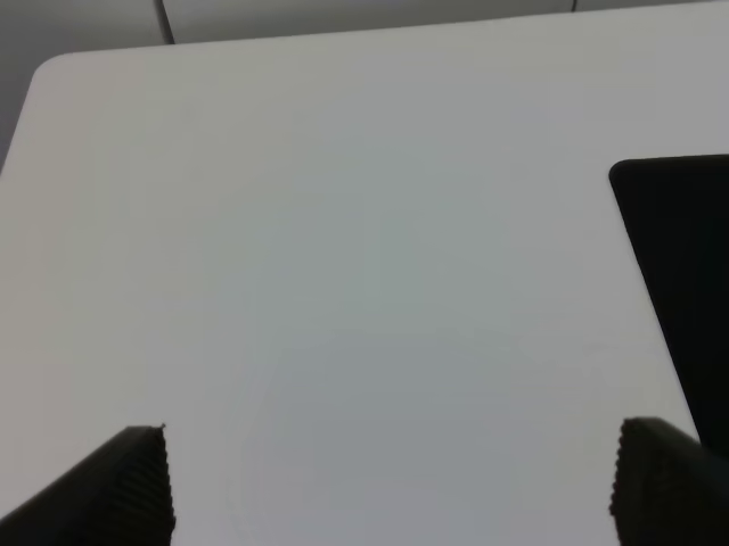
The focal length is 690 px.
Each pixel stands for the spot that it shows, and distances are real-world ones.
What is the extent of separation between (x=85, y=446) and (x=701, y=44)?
57.2cm

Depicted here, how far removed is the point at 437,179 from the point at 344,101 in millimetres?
110

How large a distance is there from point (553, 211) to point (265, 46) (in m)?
0.29

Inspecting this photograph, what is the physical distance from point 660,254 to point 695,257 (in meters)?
0.02

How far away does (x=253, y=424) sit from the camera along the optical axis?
16.05 inches

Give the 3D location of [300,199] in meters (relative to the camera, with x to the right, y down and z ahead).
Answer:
(-0.046, -0.051, 0.505)

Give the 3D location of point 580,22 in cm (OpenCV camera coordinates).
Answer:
(19.2, -21.9, 61.8)

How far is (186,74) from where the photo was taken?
0.58 meters

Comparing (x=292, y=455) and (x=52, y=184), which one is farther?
(x=52, y=184)

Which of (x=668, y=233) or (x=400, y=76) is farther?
(x=400, y=76)

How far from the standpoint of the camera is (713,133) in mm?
541

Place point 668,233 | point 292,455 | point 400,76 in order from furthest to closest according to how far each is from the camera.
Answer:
point 400,76 > point 668,233 > point 292,455

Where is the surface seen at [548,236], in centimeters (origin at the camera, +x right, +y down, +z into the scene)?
(12.9, -2.3, 48.5)

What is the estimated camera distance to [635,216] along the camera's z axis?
0.49 m

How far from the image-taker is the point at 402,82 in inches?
22.69

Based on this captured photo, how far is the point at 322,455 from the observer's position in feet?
1.30

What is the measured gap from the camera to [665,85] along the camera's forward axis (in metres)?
0.57

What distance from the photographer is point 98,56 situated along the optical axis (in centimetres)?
59.7

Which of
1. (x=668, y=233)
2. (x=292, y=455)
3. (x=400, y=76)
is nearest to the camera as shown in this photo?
(x=292, y=455)

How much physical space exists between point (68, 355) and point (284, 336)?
0.437 feet

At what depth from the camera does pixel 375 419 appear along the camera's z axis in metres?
0.41

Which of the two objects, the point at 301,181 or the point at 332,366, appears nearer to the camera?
the point at 332,366

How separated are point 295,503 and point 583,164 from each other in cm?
32.2
